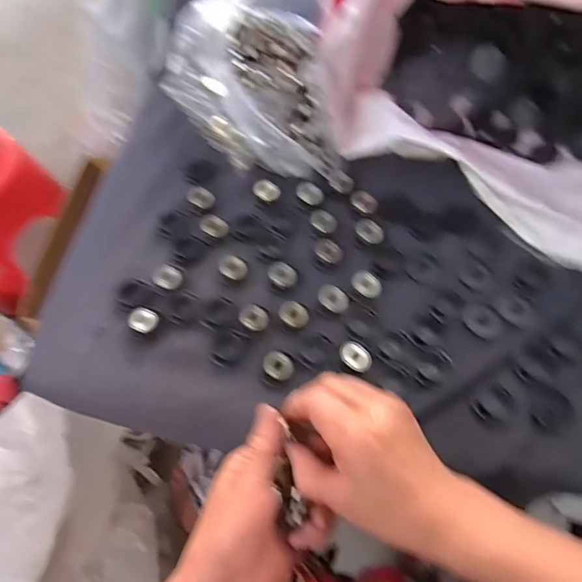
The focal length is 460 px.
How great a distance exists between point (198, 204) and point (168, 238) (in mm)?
50

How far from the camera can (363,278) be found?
1.399ft

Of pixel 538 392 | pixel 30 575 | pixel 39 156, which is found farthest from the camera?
pixel 39 156

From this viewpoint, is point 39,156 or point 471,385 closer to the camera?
point 471,385

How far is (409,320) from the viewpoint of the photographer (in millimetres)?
416

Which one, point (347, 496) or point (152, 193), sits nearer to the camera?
point (347, 496)

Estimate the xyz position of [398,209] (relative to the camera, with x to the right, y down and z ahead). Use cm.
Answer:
(11.2, -8.5, 47.8)

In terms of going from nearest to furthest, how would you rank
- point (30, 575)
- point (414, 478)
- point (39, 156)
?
point (414, 478), point (30, 575), point (39, 156)

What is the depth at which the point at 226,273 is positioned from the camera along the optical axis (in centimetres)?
44.4

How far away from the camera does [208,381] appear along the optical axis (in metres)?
0.403

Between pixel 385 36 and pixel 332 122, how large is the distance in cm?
9.5

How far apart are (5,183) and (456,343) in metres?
0.828

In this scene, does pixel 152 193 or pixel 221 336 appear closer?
pixel 221 336

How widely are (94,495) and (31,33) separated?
164.3 centimetres

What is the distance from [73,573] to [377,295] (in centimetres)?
50.8

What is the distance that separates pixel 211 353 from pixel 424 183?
0.930ft

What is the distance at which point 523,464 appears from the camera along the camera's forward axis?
0.366 m

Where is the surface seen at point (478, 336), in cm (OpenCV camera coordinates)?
(16.4, 4.0, 40.1)

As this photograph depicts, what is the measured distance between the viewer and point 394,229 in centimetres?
46.7

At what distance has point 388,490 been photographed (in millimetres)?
262

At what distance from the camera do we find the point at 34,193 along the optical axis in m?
0.872

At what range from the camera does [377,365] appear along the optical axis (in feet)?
1.320

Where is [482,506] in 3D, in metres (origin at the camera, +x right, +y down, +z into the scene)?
(0.114, 0.129, 0.274)
